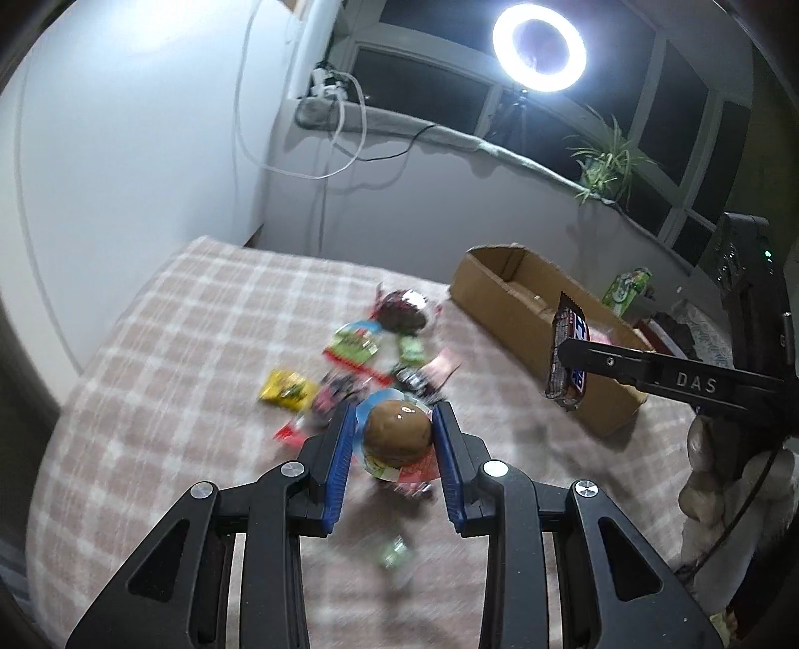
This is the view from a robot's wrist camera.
### Which would a lidar pulse from the camera bounce back from sooner: the round brown sweet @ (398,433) or the plant?
the round brown sweet

### If this camera image were flipped horizontally once, which side of the round brown sweet would the plant be on: right or left?
left

### To stretch a string straight from the camera to one object, which needs the shorter string, the plant or the round brown sweet?
the round brown sweet

### Which side edge of the image is the plant not close to, right or left?
left

